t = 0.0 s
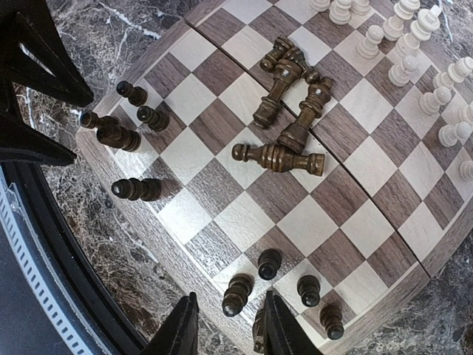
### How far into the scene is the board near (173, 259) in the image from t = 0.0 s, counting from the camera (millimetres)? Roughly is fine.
about 176 mm

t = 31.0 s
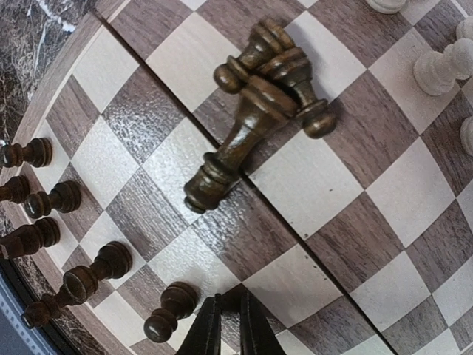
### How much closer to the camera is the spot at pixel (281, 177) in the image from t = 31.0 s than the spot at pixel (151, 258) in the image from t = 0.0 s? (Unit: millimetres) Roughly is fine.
121 mm

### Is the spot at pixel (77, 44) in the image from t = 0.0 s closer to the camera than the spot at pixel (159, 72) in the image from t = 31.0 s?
no

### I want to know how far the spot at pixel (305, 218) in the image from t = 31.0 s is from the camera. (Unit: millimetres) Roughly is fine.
about 86 mm

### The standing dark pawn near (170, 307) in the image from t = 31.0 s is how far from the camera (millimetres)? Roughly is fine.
about 89 mm

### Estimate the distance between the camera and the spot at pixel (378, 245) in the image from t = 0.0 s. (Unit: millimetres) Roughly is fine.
about 147 mm

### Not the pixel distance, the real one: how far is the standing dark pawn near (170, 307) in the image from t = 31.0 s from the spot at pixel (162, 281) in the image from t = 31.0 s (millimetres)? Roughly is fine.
about 17 mm

